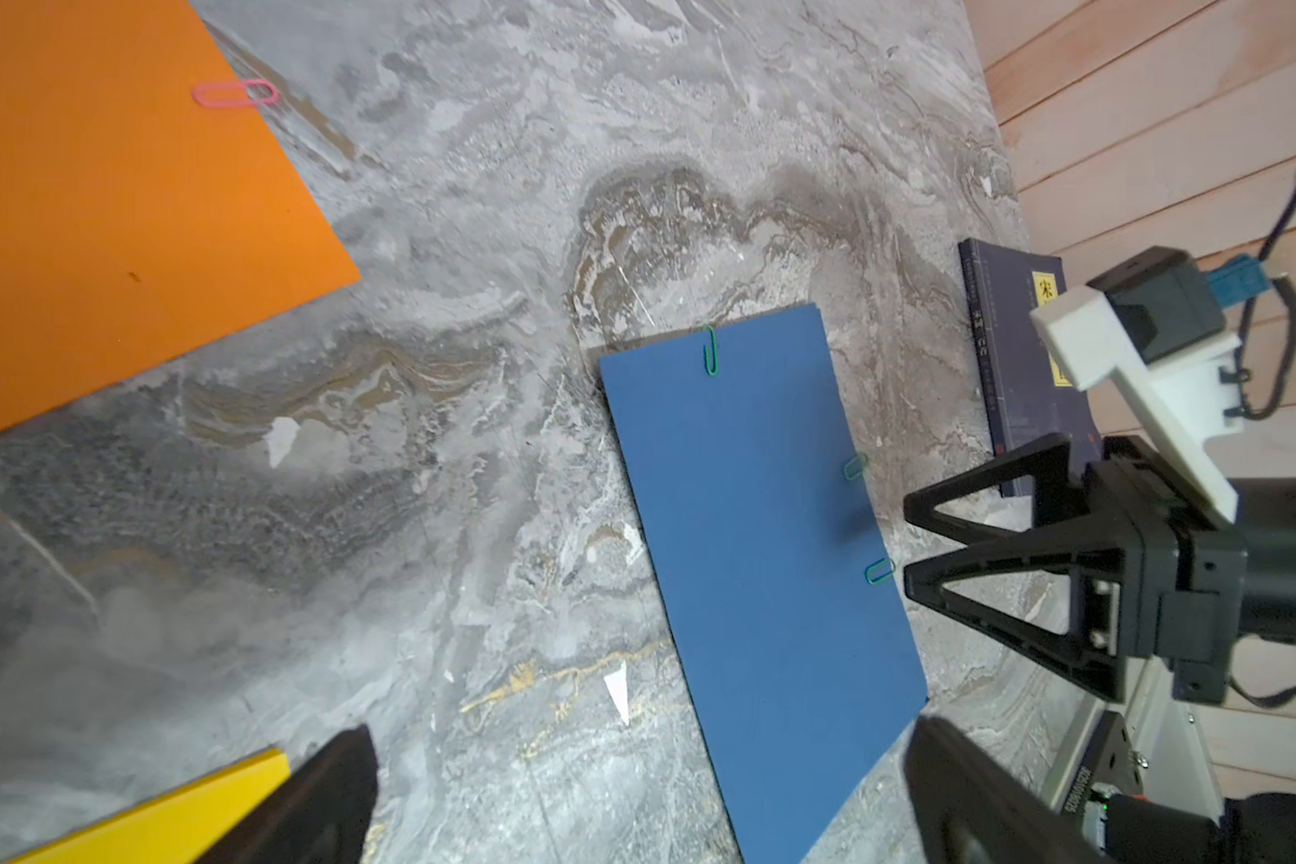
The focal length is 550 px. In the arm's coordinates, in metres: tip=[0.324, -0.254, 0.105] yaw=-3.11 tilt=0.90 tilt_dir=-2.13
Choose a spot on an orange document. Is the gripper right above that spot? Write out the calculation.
Orange document: pixel (97, 223)
Where the gripper would land: (473, 675)
Gap right in the picture ≈ -0.101 m
Gap up in the picture ≈ 0.105 m
Picture right, in the arm's axes = (cos(yaw), sin(yaw)) = (cos(-3.11), sin(-3.11)) = (-1.000, -0.032)
Picture up, in the arm's axes = (-sin(yaw), cos(yaw)) = (0.032, -1.000)
Move = gap right × picture right + gap up × picture up = -0.101 × (-1.000, -0.032) + 0.105 × (0.032, -1.000) = (0.104, -0.102) m
Goal = tip + move = (0.324, -0.254) + (0.104, -0.102) = (0.428, -0.356) m
Distance to move = √(0.104² + (-0.102)²) = 0.146 m
Lined up (within 0.02 m)? 0.146 ≥ 0.02, so no
